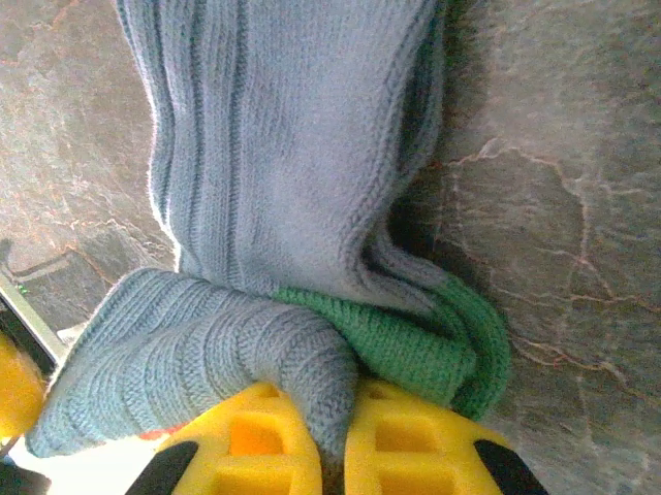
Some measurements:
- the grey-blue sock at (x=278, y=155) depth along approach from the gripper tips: 2.0 centimeters.
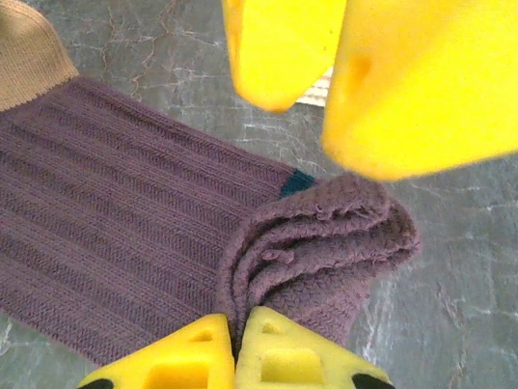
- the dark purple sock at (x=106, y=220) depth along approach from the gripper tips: 3.7 centimeters.
